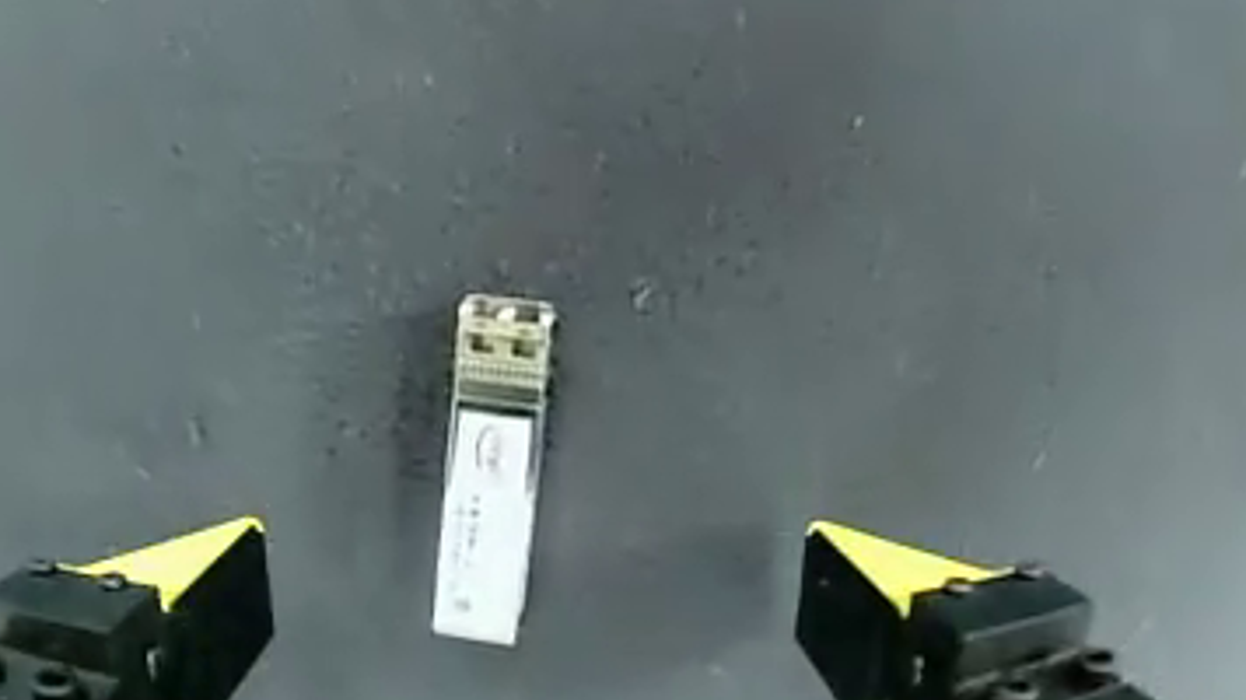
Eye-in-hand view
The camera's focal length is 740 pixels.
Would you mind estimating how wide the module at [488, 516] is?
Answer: 1.4cm
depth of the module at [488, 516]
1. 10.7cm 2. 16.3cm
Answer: 1. 10.7cm
